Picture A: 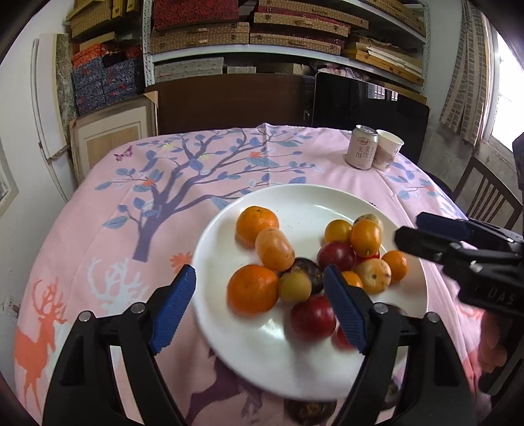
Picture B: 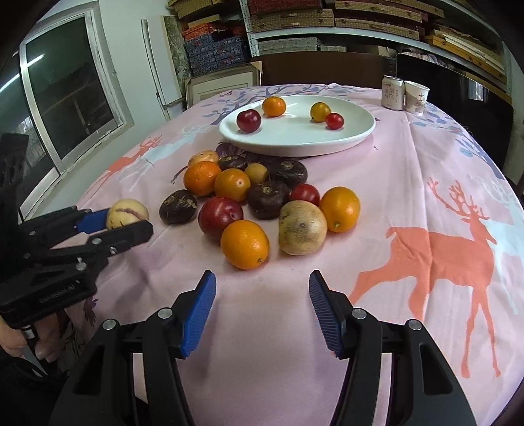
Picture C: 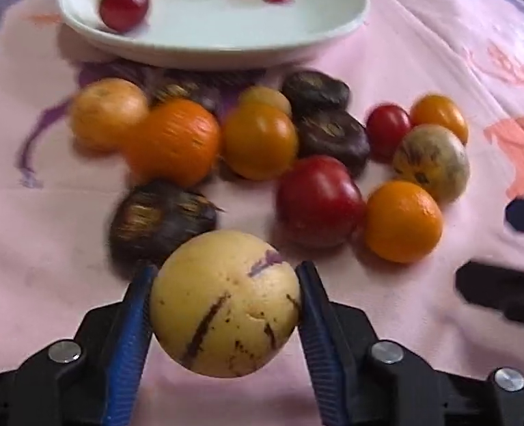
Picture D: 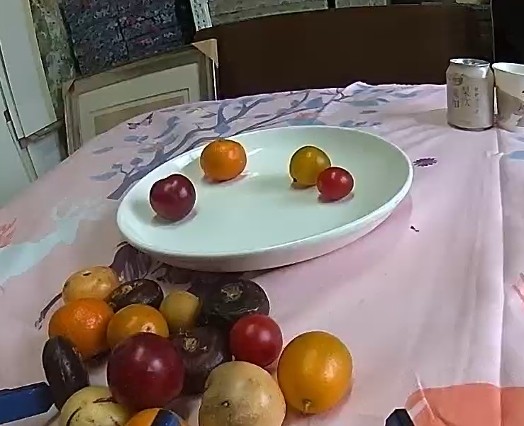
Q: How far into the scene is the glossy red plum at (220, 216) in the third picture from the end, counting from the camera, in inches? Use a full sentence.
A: The distance between the lens and the glossy red plum at (220, 216) in the third picture from the end is 6.3 inches.
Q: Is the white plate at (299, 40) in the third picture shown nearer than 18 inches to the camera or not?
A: Yes
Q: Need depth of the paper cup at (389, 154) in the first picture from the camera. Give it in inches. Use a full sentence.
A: By my estimate, the paper cup at (389, 154) in the first picture is 14.7 inches from the camera.
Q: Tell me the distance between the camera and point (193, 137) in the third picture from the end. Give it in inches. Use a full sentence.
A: The distance between the camera and point (193, 137) in the third picture from the end comes out to 14.5 inches.
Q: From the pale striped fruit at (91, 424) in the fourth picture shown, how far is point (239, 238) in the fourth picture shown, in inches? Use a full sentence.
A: Measured point to point, the pale striped fruit at (91, 424) in the fourth picture shown and point (239, 238) in the fourth picture shown are 7.7 inches apart.
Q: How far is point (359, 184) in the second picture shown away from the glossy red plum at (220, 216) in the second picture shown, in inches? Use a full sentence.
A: As the crow flies, point (359, 184) in the second picture shown to the glossy red plum at (220, 216) in the second picture shown is 6.1 inches.
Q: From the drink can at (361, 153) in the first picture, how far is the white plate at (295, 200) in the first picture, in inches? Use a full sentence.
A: The white plate at (295, 200) in the first picture lies at a distance from the drink can at (361, 153) in the first picture of about 9.3 inches.
